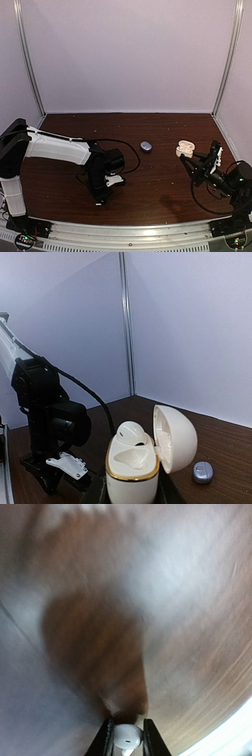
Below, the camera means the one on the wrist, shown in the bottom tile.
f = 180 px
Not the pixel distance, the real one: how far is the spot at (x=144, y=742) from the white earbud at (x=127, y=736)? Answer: approximately 11 millimetres
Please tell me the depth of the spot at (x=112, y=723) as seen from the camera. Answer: approximately 88 millimetres
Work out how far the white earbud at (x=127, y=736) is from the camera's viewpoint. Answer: approximately 79 millimetres
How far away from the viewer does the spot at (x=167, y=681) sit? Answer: approximately 82 millimetres
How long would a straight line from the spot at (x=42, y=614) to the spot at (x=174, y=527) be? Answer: approximately 53 millimetres
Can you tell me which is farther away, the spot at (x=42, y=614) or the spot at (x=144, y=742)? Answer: the spot at (x=144, y=742)
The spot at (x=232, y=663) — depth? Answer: approximately 86 millimetres
